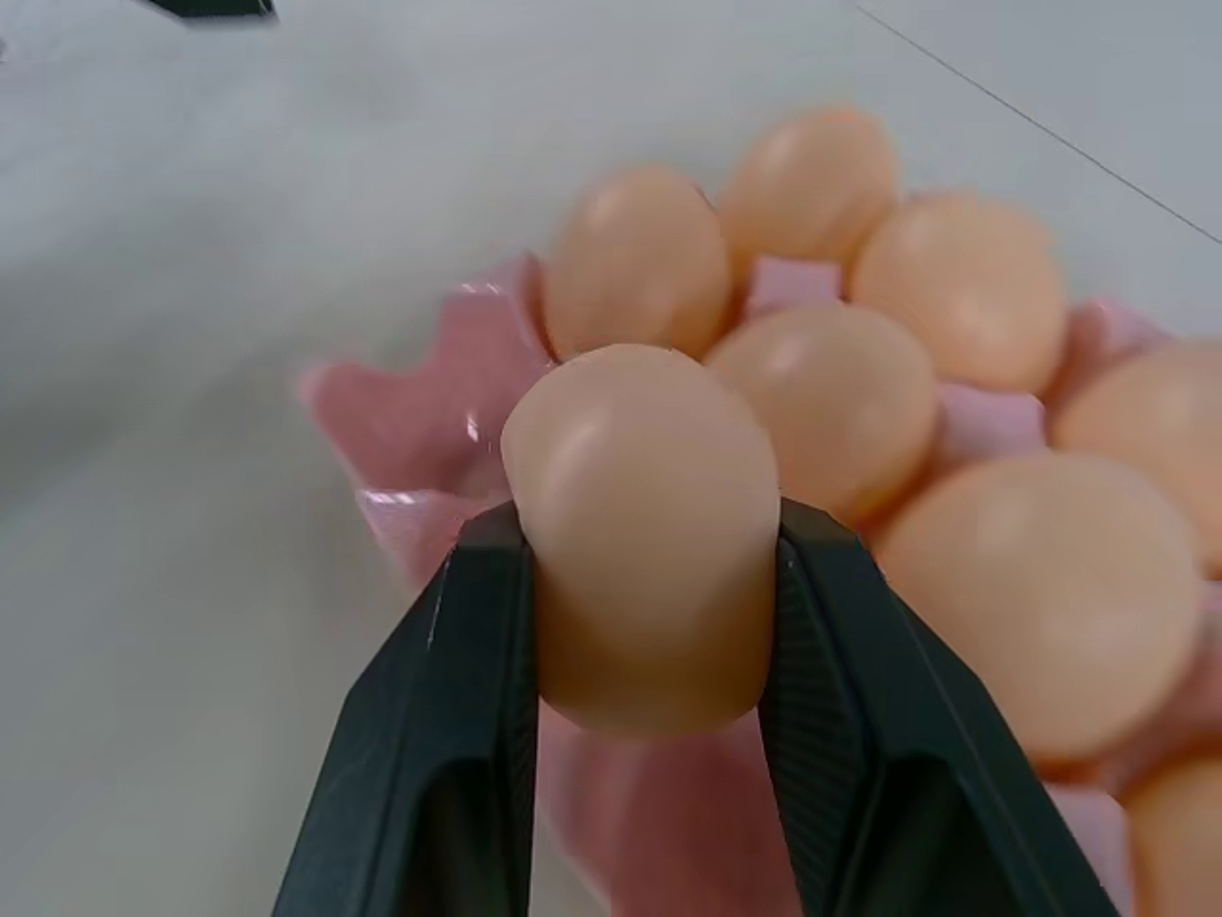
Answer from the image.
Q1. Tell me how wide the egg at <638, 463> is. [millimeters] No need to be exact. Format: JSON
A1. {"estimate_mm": 25}

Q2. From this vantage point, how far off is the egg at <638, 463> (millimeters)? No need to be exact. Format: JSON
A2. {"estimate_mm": 75}

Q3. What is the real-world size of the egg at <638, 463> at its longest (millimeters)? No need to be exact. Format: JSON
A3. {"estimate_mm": 44}

